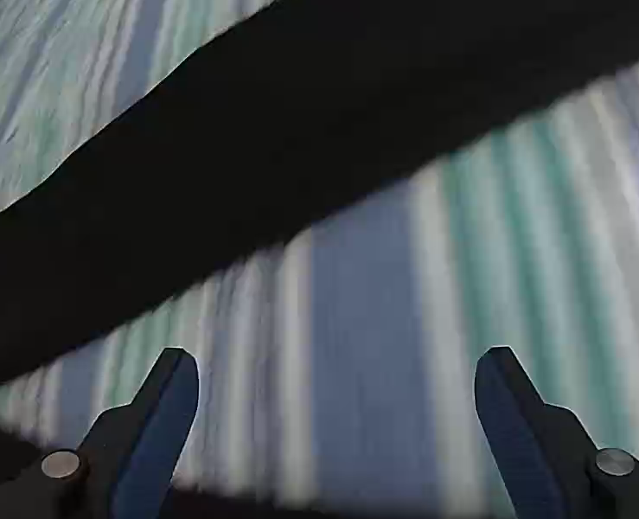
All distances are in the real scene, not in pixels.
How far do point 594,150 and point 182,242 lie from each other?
214 mm

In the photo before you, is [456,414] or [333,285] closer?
[456,414]

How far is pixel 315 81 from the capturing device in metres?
0.27

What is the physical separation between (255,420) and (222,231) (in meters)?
0.10

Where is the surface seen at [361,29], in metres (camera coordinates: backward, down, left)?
(-0.268, -0.123, -0.023)

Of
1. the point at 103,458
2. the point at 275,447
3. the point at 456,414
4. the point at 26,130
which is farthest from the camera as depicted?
the point at 26,130

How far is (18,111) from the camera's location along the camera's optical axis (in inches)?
23.21

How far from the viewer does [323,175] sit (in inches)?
9.81

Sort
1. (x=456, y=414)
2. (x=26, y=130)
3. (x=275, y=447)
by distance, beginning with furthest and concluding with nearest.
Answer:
(x=26, y=130) > (x=275, y=447) > (x=456, y=414)

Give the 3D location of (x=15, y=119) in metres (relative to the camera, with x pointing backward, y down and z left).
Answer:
(-0.580, -0.169, 0.387)

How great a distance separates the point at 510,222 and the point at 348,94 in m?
0.11

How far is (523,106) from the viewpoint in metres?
0.20

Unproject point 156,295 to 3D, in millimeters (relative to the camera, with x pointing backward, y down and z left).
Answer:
(-290, 21, 91)

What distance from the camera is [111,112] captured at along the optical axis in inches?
16.33

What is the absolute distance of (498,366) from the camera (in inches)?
4.03

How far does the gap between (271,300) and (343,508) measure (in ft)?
0.33

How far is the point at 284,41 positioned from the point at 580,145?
0.637 ft

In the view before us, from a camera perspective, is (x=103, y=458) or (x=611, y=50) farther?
(x=611, y=50)

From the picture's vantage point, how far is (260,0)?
339mm

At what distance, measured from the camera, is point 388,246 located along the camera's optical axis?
8.51 inches

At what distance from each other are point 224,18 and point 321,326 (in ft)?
0.83

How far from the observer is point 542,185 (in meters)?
0.18

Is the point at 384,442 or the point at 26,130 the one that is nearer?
the point at 384,442
